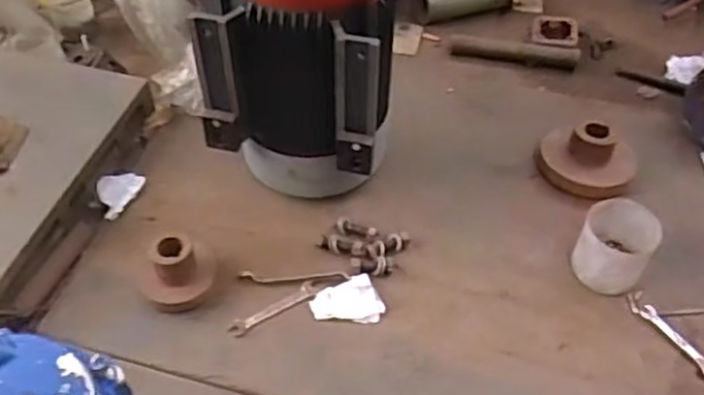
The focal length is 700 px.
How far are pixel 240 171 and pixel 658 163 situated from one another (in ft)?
2.52

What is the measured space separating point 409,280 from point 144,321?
0.41 meters

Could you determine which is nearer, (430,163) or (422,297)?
(422,297)

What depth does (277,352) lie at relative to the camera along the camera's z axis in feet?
3.38

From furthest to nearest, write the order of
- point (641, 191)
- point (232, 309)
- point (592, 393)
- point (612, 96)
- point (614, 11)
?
point (614, 11), point (612, 96), point (641, 191), point (232, 309), point (592, 393)

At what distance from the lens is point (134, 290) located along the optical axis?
1.09 m

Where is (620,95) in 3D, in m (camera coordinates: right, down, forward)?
(0.560, -0.214, 1.471)

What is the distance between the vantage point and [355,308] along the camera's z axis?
3.518 feet

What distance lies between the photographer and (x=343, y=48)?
945 millimetres

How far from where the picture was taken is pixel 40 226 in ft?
3.54

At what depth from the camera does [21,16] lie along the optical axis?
143.6 cm

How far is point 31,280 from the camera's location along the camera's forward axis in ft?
3.47

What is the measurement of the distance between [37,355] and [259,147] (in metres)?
0.68

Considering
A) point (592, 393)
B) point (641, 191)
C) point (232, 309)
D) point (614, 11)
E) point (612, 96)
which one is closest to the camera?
point (592, 393)

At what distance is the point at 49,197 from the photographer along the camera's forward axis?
3.687 ft

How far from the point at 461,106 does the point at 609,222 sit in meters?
0.42

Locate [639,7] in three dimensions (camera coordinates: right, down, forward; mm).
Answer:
(699, -463, 1712)

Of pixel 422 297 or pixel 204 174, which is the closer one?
pixel 422 297

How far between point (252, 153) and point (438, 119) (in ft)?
1.32

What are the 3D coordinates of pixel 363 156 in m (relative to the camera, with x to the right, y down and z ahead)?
(0.017, -0.062, 1.060)

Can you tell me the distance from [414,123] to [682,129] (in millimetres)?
527

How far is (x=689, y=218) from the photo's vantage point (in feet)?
3.99
